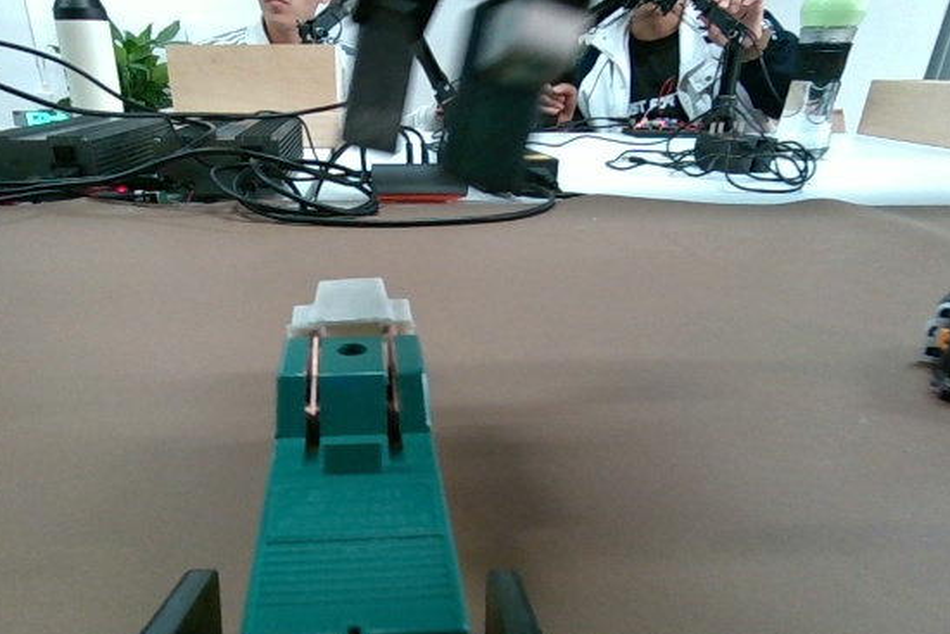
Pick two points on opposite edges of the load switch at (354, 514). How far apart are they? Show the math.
Actual size ~ 4.3 cm
Edge pixels: (261, 518), (447, 511)
Size in the image = sqrt((447 - 261)**2 + (518 - 511)**2) = 186 px
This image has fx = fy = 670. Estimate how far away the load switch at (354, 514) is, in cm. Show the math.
Depth = focal length * actual size / size in the image = 670 * 4.3 / 186 = 15.5 cm
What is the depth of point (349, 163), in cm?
72.1
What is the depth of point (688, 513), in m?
0.202
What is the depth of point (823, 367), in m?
0.298
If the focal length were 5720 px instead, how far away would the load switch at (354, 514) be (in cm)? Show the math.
Depth = focal length * actual size / size in the image = 5720 * 4.3 / 186 = 132.2 cm
